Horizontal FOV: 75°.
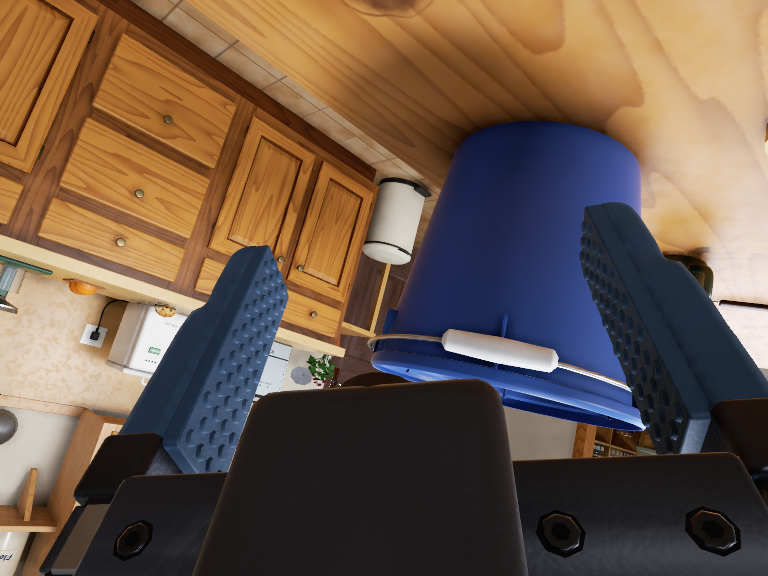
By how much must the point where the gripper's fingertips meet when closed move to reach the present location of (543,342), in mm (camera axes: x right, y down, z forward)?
(120, 53, 280)

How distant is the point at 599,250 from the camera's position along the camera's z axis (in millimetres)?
104

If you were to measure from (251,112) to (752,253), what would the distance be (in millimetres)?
1702

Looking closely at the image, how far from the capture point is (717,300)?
33.13 inches

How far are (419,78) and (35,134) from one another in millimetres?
1406

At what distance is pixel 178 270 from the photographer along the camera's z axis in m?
1.709

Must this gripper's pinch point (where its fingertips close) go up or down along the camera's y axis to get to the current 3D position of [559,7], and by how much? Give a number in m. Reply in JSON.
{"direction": "up", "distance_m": 0.193}

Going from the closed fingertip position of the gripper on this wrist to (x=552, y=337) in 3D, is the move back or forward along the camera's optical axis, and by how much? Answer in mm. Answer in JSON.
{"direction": "forward", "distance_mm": 282}

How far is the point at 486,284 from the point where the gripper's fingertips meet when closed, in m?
0.318

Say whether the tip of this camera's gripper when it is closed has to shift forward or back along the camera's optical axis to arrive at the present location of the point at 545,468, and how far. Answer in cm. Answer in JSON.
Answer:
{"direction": "back", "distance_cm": 7.0}

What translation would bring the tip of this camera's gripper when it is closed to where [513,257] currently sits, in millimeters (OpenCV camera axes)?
(104, -18, 310)

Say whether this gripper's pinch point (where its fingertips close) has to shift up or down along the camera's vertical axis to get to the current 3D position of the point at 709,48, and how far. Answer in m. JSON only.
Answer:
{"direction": "up", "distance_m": 0.164}

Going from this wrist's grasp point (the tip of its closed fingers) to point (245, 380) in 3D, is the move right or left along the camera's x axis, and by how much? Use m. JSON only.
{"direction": "left", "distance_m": 0.040}

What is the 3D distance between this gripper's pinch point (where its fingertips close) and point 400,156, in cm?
52.7

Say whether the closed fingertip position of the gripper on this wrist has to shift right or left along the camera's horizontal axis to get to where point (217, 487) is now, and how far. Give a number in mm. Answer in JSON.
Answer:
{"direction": "left", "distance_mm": 31}

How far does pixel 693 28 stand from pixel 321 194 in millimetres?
1824

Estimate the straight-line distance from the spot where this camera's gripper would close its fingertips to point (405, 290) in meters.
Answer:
0.392

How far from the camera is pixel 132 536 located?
60mm

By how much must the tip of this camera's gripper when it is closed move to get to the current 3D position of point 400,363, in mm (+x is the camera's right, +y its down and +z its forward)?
(5, 76, 319)

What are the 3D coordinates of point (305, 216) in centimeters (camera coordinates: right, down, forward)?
(-32.4, -29.5, 205.5)
